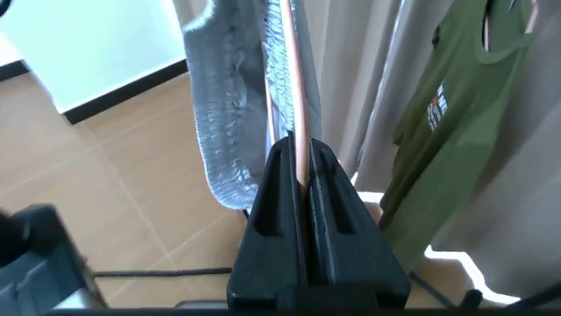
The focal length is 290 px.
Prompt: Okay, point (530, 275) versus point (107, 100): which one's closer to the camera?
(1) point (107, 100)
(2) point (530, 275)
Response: 2

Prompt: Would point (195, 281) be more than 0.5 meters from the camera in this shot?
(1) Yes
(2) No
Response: 1

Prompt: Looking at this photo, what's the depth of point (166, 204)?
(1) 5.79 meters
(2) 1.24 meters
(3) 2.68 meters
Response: 2

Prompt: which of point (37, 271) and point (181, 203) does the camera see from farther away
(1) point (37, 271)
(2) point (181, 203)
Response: 2

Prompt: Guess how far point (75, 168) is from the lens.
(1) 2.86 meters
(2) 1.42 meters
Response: 2

